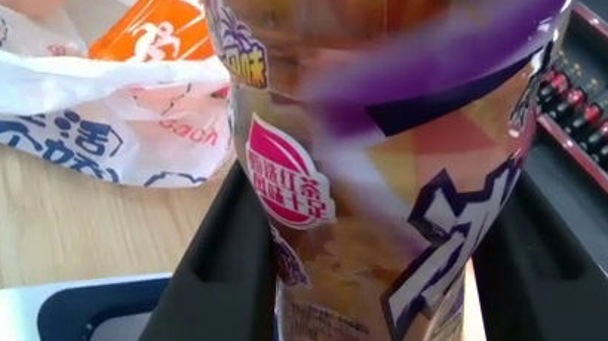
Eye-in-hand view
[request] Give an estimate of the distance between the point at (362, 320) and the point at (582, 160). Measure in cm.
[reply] About 193.8 cm apart.
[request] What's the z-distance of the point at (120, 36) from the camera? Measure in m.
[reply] It's 0.334 m away.
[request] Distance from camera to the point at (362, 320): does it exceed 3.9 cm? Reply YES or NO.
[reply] YES
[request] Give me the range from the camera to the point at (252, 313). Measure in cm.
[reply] I'd estimate 7.4 cm.
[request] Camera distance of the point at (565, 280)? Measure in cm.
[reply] Approximately 7.6 cm.
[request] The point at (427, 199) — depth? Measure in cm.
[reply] About 7.2 cm.
